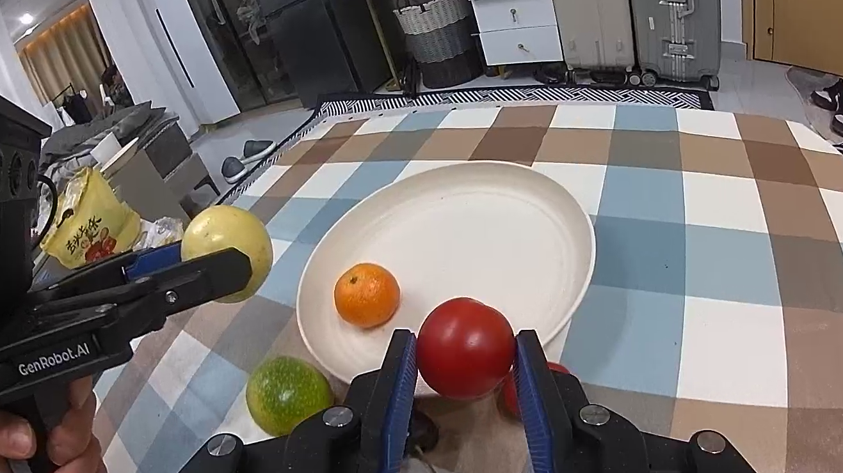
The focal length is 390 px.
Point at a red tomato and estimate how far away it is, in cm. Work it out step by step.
Position in the image: (466, 346)
Edges: (441, 395), (486, 305)
Apparent size = sqrt((486 - 441)**2 + (395 - 305)**2) = 101 px
Real size ~ 3.3 cm
Distance from the camera = focal length * real size / apparent size = 390 * 3.3 / 101 = 12.7 cm
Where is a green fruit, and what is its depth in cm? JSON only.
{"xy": [289, 394], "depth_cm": 19.5}
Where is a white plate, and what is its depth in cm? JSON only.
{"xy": [509, 214], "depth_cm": 31.8}
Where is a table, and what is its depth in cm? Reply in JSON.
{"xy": [733, 252], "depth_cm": 23.7}
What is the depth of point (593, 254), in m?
0.23
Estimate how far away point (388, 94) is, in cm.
213.2
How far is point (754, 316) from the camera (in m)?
0.20
